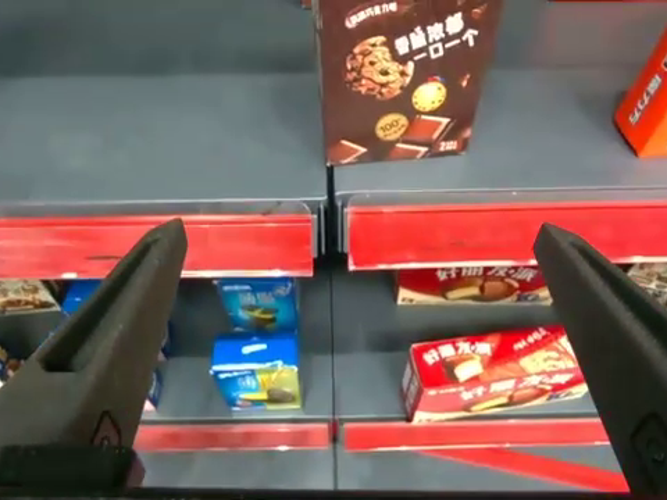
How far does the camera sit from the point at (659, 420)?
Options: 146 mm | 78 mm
78 mm
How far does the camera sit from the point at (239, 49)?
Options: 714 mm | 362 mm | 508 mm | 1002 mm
362 mm
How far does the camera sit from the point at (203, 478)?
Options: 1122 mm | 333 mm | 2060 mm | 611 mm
611 mm
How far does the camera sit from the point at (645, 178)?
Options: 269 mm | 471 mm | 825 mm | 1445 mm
269 mm
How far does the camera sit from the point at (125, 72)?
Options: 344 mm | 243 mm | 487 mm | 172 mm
344 mm
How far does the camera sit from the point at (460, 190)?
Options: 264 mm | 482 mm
264 mm
